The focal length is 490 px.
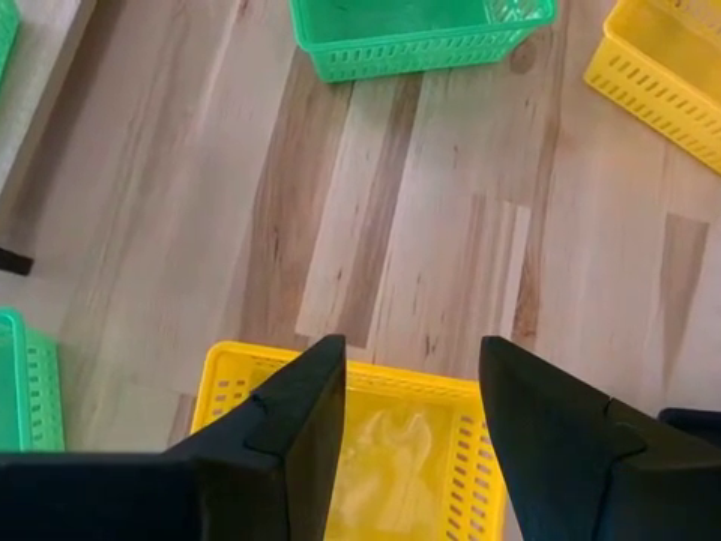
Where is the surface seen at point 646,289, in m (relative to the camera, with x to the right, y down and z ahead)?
(0.189, 0.012, 0.312)

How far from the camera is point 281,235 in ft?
1.000

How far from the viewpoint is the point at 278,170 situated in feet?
1.022

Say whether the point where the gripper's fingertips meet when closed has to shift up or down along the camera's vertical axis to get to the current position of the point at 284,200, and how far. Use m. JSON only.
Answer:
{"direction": "up", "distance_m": 0.064}

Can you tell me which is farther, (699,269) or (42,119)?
(699,269)

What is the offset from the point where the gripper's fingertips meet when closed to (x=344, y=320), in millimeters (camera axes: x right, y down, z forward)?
(-23, 11, 189)

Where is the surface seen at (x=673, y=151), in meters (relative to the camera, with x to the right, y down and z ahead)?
(0.219, -0.084, 0.330)

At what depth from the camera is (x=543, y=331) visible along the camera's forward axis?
304 millimetres

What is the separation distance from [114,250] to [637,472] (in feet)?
0.998

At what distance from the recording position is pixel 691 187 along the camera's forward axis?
1.071ft

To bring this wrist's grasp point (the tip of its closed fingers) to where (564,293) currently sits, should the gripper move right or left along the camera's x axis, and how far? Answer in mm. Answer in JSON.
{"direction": "right", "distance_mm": 117}

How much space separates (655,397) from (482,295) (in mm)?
129

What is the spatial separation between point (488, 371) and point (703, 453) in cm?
4.3

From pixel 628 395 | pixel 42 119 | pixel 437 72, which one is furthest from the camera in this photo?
pixel 437 72

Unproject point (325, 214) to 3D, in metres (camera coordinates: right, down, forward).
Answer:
(-0.022, -0.035, 0.308)

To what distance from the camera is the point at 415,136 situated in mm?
321

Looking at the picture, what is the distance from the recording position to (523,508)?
0.271 feet

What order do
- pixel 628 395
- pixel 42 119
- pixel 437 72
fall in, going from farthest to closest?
1. pixel 437 72
2. pixel 628 395
3. pixel 42 119

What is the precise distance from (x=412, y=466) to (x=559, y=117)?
249 mm

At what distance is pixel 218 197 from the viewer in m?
0.306

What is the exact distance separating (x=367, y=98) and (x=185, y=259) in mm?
156

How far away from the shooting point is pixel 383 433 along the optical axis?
0.285 metres

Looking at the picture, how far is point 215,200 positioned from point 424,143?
5.47 inches

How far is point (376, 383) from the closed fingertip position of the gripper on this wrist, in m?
0.161

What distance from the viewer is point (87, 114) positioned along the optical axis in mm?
310

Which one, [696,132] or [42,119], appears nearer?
[42,119]

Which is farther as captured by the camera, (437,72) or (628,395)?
(437,72)
